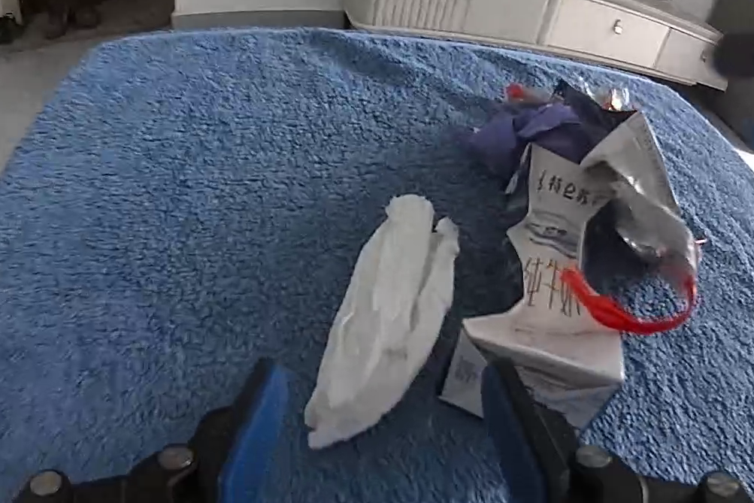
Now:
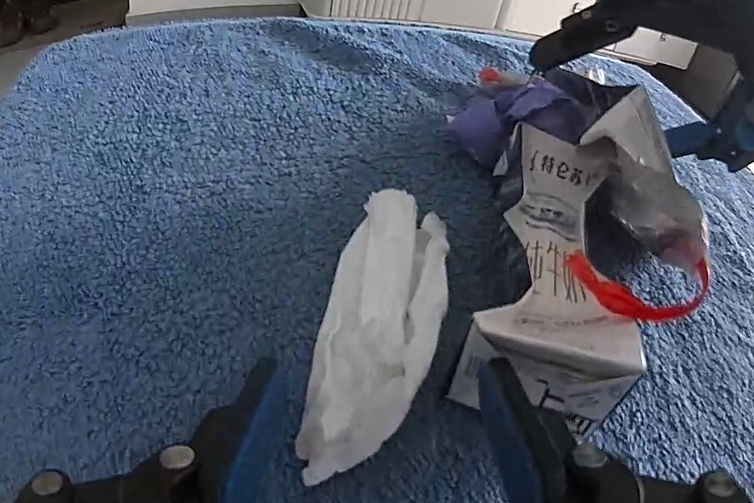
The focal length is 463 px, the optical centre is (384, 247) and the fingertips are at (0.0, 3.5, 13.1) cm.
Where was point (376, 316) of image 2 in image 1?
[386, 306]
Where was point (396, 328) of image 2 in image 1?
[403, 318]
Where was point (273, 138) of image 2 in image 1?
[307, 143]
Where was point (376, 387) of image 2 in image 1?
[380, 368]
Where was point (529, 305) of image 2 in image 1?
[522, 316]
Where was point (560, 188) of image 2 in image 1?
[566, 207]
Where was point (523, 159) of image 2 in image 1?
[530, 179]
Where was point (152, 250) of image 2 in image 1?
[191, 238]
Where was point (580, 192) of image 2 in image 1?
[585, 211]
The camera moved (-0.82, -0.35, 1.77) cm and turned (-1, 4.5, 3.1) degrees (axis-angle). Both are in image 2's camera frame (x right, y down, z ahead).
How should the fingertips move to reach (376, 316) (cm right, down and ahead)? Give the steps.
Same point in image 1: (386, 306)
Lens distortion: small
Without the rotation = (386, 306) rotated by (1, -4.5, -3.1) degrees = (353, 299)
Parallax in x = 353 - 376 = -23 px
Pixels from centre = 353 - 384 = -31 px
Depth = (focal length * move right - pixels from centre * move ahead) / parallax = (463 * (-0.82) - (-31) * 1.77) / (-23) = (-379.66 - (-54.87)) / (-23) = -324.79 / (-23) = 14.1 cm
Right of the camera = (x - centre x) * depth / focal length = (376 - 384) * 14.1 / 463 = -0.2 cm
Down from the camera = (y - centre y) * depth / focal length = (316 - 247) * 14.1 / 463 = 2.1 cm
From the fingertips = (right, down, depth) - fingertips = (-0.2, 2.1, 14.1) - (0.0, 3.5, 13.1) = (-0.2, -1.4, 1.0) cm
Would closing now pinch that exact spot? maybe
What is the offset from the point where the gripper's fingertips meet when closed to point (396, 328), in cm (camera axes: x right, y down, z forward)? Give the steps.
Same point in image 1: (403, 318)
Lens distortion: small
Without the rotation = (403, 318) rotated by (1, -4.5, -3.1) degrees = (370, 310)
Parallax in x = 370 - 396 = -26 px
Pixels from centre = 370 - 384 = -14 px
Depth = (focal length * move right - pixels from centre * move ahead) / parallax = (463 * (-0.82) - (-14) * 1.77) / (-26) = (-379.66 - (-24.78)) / (-26) = -354.88 / (-26) = 13.6 cm
Right of the camera = (x - centre x) * depth / focal length = (396 - 384) * 13.6 / 463 = 0.4 cm
Down from the camera = (y - centre y) * depth / focal length = (328 - 247) * 13.6 / 463 = 2.4 cm
From the fingertips = (right, down, depth) - fingertips = (0.4, 2.4, 13.6) - (0.0, 3.5, 13.1) = (0.4, -1.1, 0.5) cm
Would closing now pinch that exact spot? maybe
